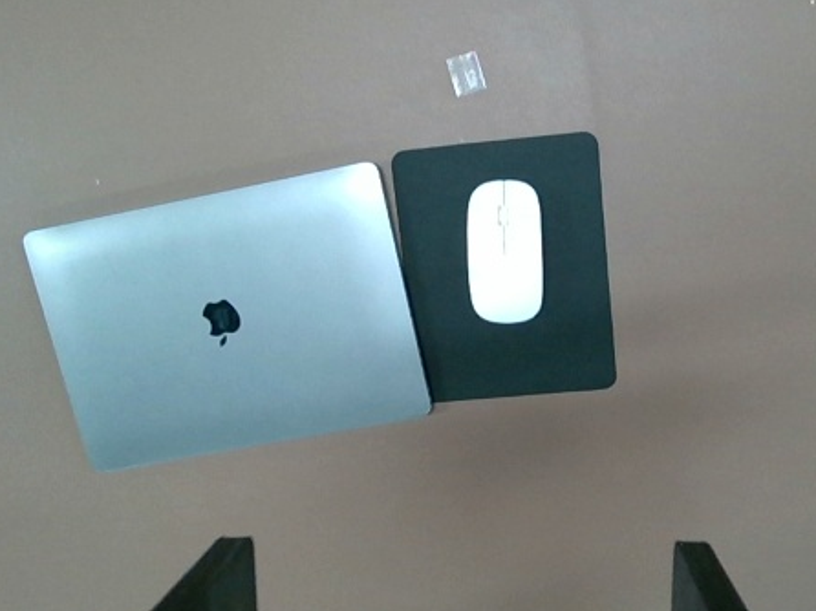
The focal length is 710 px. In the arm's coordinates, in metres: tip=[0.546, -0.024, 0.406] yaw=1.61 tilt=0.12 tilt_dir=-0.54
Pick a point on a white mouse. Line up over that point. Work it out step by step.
White mouse: at (507, 286)
Going straight down, the gripper lands at: (531, 272)
Gap right in the image ≈ -0.018 m
Gap up in the image ≈ -0.010 m
Image right, in the arm's axes = (cos(yaw), sin(yaw)) = (cos(1.61), sin(1.61)) = (-0.039, 0.999)
Image up, in the arm's axes = (-sin(yaw), cos(yaw)) = (-0.999, -0.039)
Move = gap right × image right + gap up × image up = -0.018 × (-0.039, 0.999) + (-0.010) × (-0.999, -0.039) = (0.011, -0.018) m
Goal = tip + move = (0.546, -0.024) + (0.011, -0.018) = (0.557, -0.042) m
Length of the move = √(0.011² + (-0.018)²) = 0.021 m
Lined up to begin with (within 0.02 m)? 0.021 ≥ 0.02, so no
